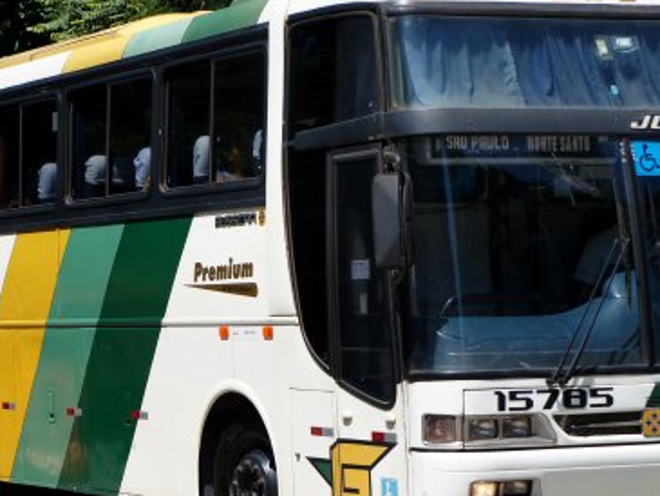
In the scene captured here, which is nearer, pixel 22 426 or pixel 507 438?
pixel 507 438

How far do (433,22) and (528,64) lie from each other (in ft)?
1.96

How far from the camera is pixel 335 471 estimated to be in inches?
459

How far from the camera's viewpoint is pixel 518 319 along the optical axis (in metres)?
11.1

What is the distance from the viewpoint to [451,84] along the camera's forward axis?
37.3ft

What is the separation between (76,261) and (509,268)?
4.59 meters

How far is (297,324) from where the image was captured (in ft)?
39.4

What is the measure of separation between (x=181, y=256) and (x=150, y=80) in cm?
134

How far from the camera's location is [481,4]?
1160cm

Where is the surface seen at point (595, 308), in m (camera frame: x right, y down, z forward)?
(1.45, 0.33, 11.23)

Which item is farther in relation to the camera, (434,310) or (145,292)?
(145,292)

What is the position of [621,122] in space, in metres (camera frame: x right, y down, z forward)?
(1.62, -0.70, 11.47)

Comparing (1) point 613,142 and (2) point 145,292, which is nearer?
(1) point 613,142

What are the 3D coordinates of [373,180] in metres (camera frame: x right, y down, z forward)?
(0.23, -0.37, 11.08)

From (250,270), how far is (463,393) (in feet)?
6.90

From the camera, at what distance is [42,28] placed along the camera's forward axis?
28.8 m

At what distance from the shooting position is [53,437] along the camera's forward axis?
15.3 metres

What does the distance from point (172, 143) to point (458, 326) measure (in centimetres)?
325

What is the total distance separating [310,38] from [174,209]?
1866mm

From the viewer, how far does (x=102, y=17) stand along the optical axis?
91.7 ft

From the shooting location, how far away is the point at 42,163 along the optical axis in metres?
15.4
